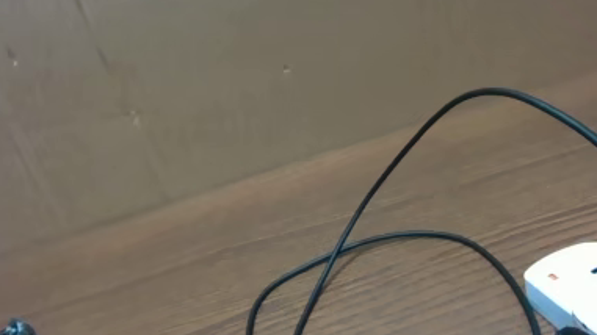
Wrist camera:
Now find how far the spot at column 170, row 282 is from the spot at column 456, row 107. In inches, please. 15.9 inches
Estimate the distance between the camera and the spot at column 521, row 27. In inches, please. 23.8 inches
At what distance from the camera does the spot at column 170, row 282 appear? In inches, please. 19.4 inches
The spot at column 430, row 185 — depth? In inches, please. 19.7 inches
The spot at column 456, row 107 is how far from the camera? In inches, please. 25.2 inches
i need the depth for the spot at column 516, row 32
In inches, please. 23.9 inches
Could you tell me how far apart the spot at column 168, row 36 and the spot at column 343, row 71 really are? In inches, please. 8.3 inches
